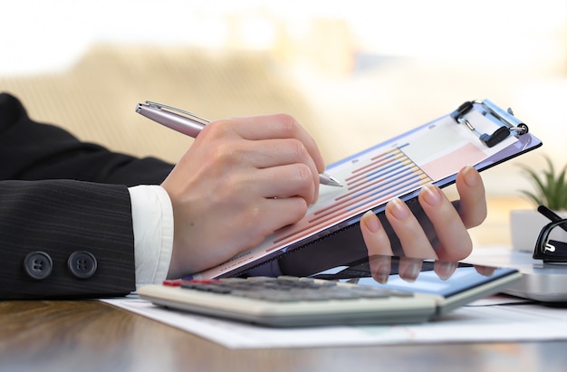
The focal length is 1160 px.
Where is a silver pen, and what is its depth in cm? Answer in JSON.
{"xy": [192, 126], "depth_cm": 81.4}
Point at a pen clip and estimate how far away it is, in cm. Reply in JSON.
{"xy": [177, 110], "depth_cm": 81.6}
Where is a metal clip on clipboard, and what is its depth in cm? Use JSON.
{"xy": [499, 118], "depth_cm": 74.9}
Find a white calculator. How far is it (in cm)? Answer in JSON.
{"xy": [331, 296], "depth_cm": 54.4}
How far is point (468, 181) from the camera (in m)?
0.72
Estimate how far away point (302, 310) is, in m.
0.53
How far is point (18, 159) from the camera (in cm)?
106.9
